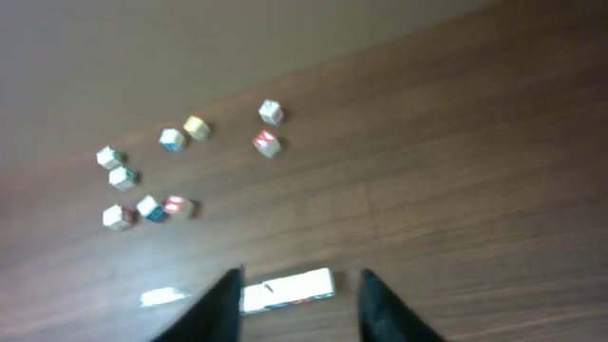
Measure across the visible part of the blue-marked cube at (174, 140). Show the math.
Real size ~ 5.2 cm
Edge pixels: (163, 131), (183, 148)
Size in the image = sqrt((183 - 163)**2 + (148 - 131)**2) = 26 px
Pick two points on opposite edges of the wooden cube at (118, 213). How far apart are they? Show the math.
Real size ~ 4.3 cm
Edge pixels: (118, 205), (118, 229)
Size in the image = 229 - 205 = 24 px
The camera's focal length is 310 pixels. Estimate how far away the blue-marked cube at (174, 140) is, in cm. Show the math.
Depth = focal length * real size / size in the image = 310 * 5.2 / 26 = 62.0 cm
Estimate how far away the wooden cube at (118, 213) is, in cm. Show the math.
Depth = focal length * real size / size in the image = 310 * 4.3 / 24 = 55.5 cm
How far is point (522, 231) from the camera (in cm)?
38.1
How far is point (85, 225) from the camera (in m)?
0.589
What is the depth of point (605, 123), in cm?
42.1
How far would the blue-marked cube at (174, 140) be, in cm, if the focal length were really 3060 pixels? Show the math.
Depth = focal length * real size / size in the image = 3060 * 5.2 / 26 = 612.0 cm
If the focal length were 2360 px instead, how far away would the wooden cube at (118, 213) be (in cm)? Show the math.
Depth = focal length * real size / size in the image = 2360 * 4.3 / 24 = 422.8 cm
